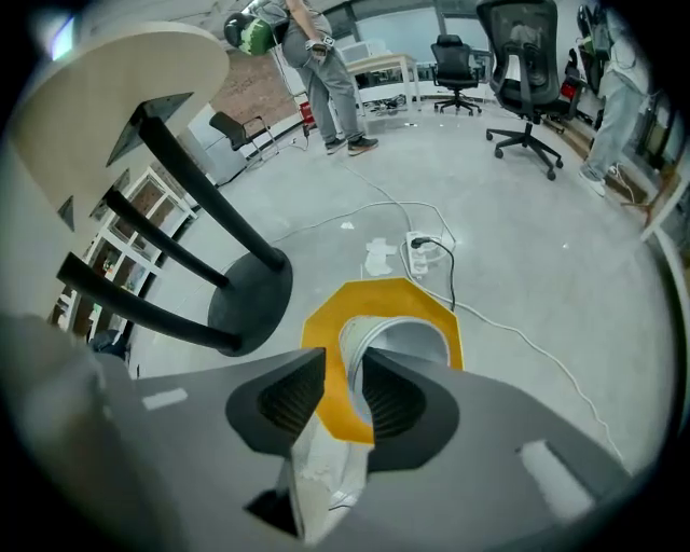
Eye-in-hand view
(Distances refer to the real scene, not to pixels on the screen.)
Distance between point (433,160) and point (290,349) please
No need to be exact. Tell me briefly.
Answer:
The distance is about 128cm.
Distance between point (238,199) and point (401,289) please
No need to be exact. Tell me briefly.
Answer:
The distance is about 189cm.
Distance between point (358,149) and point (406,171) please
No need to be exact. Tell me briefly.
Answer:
The distance is about 57cm.
